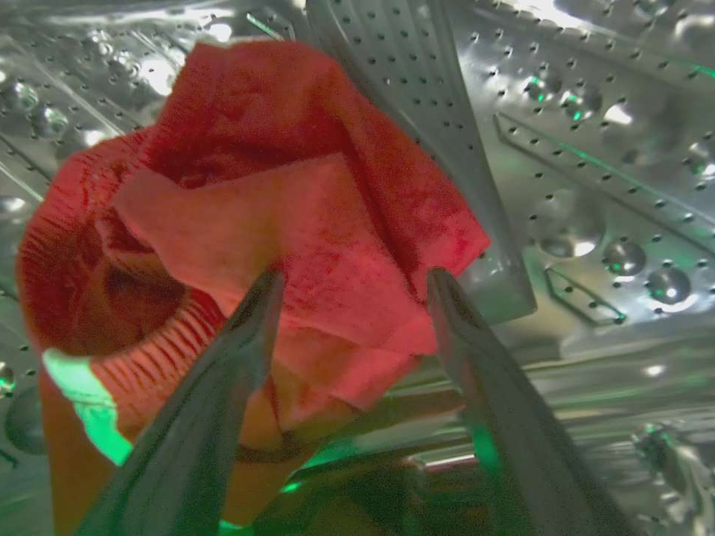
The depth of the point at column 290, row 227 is 5 inches.
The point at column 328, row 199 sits 5 inches from the camera.
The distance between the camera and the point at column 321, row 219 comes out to 5 inches.
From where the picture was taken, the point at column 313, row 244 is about 5 inches away.
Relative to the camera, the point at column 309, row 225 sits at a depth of 5 inches.
